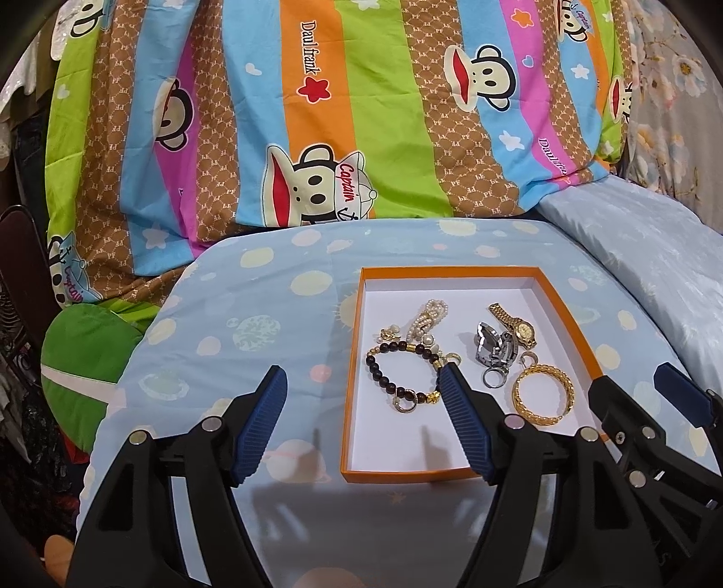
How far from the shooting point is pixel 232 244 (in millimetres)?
436

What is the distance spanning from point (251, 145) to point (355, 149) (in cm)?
20.4

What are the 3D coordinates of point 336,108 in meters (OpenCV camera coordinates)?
(-0.048, -0.363, 0.459)

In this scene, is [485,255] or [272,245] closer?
[485,255]

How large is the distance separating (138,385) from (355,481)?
242 mm

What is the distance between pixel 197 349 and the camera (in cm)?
25.4

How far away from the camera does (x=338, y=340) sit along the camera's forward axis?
0.26m

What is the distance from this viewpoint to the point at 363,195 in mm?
496

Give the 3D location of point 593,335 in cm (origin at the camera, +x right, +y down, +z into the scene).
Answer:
(25.4, 4.6, 22.2)

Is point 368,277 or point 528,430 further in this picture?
point 368,277

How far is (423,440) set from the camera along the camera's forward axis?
0.18 metres

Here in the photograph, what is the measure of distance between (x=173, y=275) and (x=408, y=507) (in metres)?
0.58

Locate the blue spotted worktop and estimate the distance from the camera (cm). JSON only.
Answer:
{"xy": [253, 317], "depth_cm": 28.9}

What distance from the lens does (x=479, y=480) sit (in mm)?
145

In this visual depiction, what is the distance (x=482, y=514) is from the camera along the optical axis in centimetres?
12.5

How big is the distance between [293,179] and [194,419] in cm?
41.2

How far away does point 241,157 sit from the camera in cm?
47.4

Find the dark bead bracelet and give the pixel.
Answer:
(398, 376)
